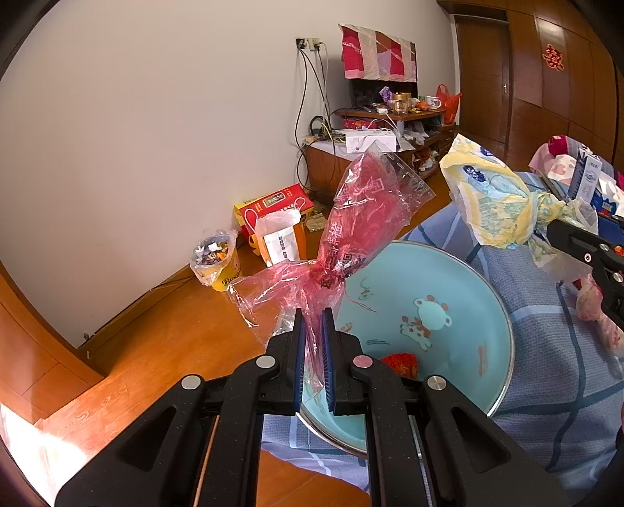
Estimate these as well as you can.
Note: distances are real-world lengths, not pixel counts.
**Can you measure pixel column 397, row 69 to pixel column 359, row 97?**
49.2 centimeters

**How much distance lies between pixel column 291, row 77 and pixel column 361, row 191, point to point?**
137.0 centimeters

**How far away does pixel column 361, row 191 sit from the point where this was shot?**
10.8 centimeters

**Order pixel column 359, row 97 and pixel column 291, row 77 by distance to the camera: which is closest?**
Pixel column 291, row 77

